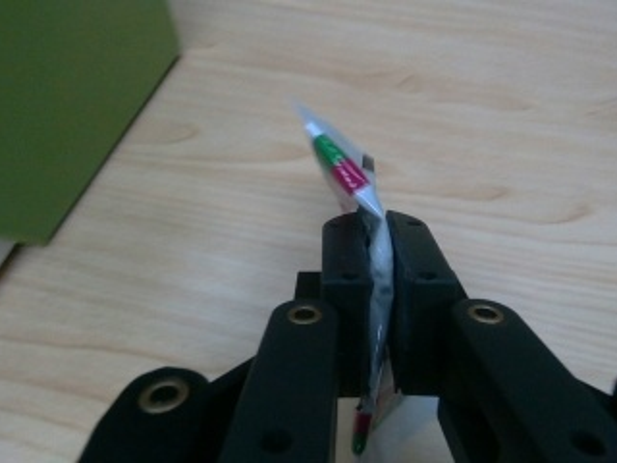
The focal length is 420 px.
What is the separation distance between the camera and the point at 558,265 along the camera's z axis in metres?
0.150

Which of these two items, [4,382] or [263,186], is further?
[263,186]

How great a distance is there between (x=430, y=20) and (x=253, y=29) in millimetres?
103

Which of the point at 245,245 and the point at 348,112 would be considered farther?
the point at 348,112

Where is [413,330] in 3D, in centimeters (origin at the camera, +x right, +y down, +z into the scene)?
(1.9, 1.8, 7.7)

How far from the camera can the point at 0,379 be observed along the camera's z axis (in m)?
0.129

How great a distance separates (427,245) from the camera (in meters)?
0.088

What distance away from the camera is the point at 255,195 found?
0.550 ft

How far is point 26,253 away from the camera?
15.3 cm

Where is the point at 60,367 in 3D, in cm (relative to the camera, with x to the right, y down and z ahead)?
(-7.5, 4.1, 13.1)

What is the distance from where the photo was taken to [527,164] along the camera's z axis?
17.8cm

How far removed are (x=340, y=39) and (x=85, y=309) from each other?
18.1cm

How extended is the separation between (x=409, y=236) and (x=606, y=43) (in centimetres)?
22.9

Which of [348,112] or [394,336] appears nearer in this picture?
[394,336]

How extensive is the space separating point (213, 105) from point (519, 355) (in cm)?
17.5

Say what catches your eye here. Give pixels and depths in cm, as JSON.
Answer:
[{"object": "box", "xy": [26, 107], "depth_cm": 13.2}]

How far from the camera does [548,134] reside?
0.188 m

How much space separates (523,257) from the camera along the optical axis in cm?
15.2
